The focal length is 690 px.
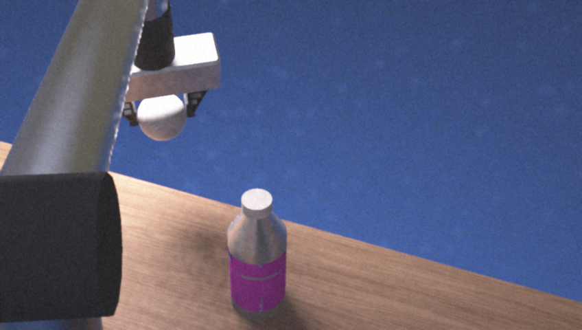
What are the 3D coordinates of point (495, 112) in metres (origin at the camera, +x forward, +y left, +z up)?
(2.220, -0.660, 0.170)

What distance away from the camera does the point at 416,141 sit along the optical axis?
82.43 inches

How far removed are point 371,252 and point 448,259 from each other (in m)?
0.961

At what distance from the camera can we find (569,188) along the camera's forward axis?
1.948 meters

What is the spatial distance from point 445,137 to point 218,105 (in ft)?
2.379

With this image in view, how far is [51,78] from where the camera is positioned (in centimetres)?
35.1

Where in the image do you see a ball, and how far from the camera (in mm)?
(162, 117), 779 mm

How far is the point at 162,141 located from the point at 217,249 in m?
1.287

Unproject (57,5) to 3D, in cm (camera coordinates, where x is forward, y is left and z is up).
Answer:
(270.8, 92.1, 62.9)

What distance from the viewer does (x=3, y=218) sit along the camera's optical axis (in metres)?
0.249

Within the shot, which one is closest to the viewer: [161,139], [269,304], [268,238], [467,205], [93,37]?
[93,37]

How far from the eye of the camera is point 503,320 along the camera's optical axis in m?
0.756

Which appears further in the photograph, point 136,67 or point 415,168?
point 415,168

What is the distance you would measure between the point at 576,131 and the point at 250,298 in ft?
5.650

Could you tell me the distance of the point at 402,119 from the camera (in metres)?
2.178

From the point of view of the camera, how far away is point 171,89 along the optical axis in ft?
2.411

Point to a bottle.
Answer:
(257,258)

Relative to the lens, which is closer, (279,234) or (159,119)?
(279,234)

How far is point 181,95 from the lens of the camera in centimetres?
225.6
